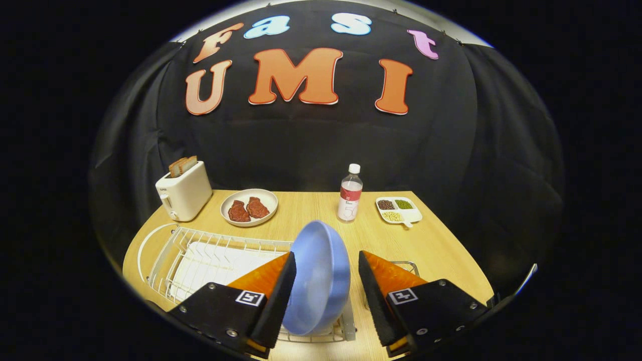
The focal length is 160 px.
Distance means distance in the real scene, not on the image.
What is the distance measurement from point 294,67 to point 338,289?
2.361 feet

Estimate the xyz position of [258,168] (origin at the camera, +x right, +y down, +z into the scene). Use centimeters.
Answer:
(-29.2, -9.5, 67.1)

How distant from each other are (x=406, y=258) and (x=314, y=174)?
0.513 m

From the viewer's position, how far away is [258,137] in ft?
1.975

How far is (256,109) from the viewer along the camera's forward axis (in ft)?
1.764

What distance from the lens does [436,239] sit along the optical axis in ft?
1.253

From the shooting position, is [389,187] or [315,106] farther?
[389,187]

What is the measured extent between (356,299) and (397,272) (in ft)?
0.755

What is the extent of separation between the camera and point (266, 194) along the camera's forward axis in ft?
1.847

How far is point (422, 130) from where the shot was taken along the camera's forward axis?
1.963 feet

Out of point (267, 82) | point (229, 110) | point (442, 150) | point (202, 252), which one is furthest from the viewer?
point (442, 150)

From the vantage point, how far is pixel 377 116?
1.879 feet

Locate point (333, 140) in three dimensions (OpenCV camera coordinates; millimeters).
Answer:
(34, -211, 625)

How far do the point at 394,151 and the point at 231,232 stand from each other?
2.296 feet

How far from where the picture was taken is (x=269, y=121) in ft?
1.873

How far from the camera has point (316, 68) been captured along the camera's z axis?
461 millimetres

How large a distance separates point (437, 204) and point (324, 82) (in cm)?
86.4

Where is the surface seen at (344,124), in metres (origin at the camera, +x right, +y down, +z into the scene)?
(0.074, -0.281, 0.591)

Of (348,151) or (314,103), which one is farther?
(348,151)

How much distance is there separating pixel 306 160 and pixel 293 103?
0.903 feet

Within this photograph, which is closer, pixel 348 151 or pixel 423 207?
pixel 423 207

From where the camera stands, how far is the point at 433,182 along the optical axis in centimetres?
70.8

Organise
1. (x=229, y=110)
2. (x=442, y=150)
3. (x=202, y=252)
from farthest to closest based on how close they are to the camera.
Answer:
(x=442, y=150), (x=229, y=110), (x=202, y=252)
